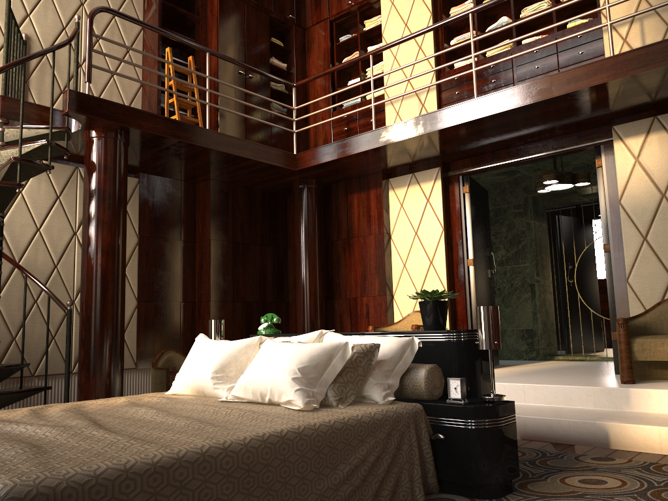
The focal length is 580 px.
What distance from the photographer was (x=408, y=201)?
557cm

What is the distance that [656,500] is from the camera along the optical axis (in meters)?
2.18

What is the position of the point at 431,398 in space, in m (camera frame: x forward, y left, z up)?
(2.50, -0.42, -0.64)

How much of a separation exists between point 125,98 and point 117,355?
2587 millimetres

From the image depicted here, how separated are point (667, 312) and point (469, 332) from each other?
2.08 meters

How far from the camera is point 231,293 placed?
5.83 metres

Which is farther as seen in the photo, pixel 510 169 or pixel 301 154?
pixel 510 169

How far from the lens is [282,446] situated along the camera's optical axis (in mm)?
1774

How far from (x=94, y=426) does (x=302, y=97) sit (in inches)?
210

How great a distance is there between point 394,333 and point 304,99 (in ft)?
14.5

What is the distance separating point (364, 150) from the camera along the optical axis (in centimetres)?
501

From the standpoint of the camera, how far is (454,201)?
17.7ft

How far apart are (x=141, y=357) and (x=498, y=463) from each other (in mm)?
3857

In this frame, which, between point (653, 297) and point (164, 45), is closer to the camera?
point (653, 297)

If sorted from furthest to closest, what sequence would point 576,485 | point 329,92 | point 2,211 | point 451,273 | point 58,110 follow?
1. point 329,92
2. point 451,273
3. point 58,110
4. point 2,211
5. point 576,485

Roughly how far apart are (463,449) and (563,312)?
4582 millimetres

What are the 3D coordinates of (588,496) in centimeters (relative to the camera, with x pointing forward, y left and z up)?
(226, -99, -96)

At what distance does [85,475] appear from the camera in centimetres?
133

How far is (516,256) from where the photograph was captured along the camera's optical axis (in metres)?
6.48

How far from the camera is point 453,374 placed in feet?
8.63

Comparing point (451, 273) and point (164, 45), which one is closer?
point (451, 273)

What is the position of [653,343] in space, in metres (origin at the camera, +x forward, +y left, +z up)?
(3.68, -2.03, -0.59)

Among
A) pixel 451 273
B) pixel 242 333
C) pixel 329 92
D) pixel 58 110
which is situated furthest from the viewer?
pixel 329 92
